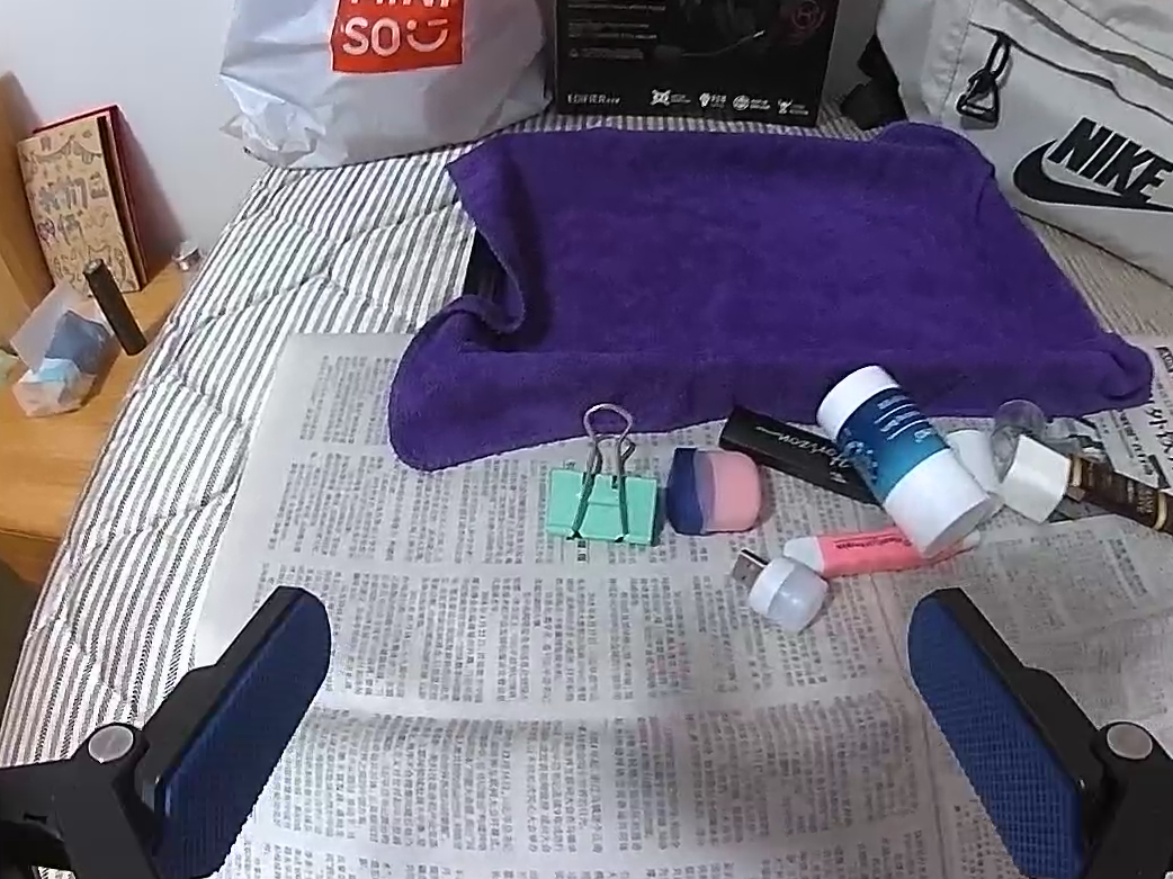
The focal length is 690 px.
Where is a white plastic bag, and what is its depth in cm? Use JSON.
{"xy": [384, 17], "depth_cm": 36.6}
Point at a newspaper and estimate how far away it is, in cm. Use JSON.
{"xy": [578, 821], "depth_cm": 19.0}
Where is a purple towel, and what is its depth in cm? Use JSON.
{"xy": [678, 277], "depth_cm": 37.3}
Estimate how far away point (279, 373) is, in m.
0.321
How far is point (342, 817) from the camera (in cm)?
18.6
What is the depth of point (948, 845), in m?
0.181
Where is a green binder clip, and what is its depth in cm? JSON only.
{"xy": [597, 505], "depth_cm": 26.9}
